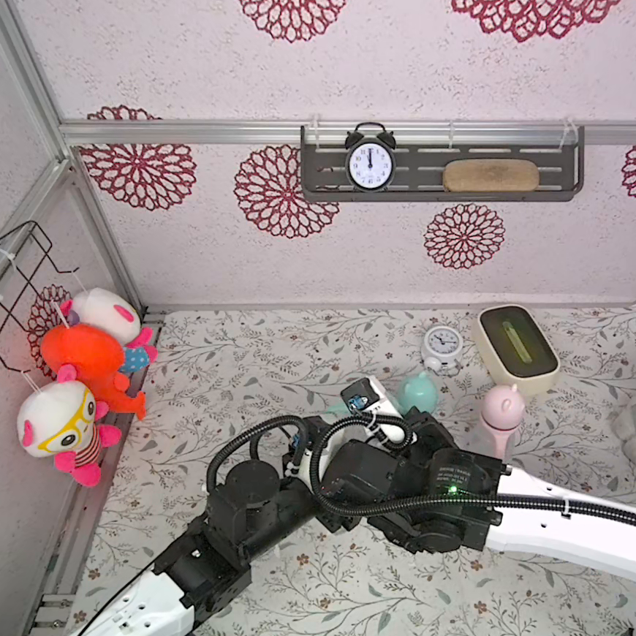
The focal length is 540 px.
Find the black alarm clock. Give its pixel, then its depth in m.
(371, 164), 0.914 m
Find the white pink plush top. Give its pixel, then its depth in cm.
(93, 307), 95.4 cm
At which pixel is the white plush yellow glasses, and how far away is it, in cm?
(61, 419), 81.7 cm
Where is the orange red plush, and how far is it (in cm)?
(91, 350), 90.9 cm
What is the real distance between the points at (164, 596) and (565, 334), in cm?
95.8
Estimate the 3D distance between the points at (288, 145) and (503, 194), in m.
0.394
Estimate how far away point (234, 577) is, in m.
0.574
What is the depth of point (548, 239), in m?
1.155
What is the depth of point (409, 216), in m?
1.110
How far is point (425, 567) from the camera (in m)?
0.873
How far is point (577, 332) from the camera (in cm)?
119.9
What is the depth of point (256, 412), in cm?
106.4
